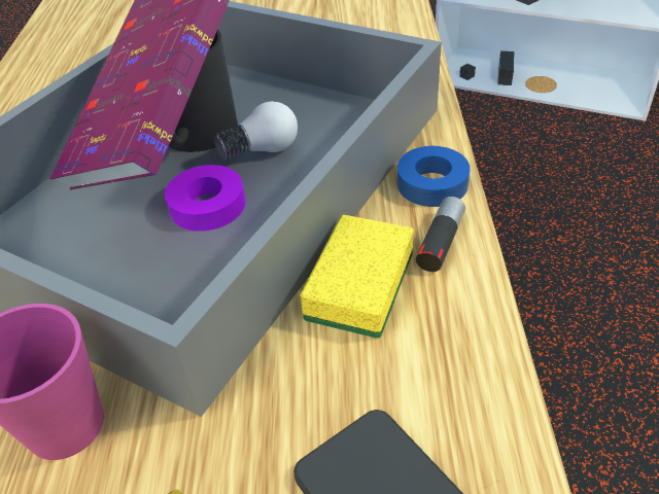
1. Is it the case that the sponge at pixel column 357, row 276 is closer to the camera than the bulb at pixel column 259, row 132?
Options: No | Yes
Yes
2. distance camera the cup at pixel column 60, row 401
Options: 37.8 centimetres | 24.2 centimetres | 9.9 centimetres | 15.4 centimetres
37.8 centimetres
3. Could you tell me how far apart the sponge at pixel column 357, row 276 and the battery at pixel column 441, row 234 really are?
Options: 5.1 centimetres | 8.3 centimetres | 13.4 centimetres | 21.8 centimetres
8.3 centimetres
